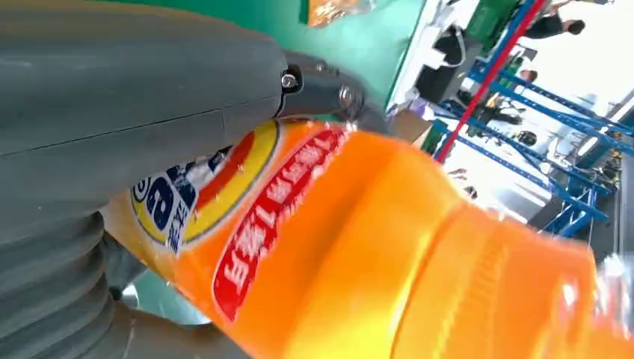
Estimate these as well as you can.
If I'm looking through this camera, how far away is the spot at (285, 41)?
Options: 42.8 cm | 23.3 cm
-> 42.8 cm
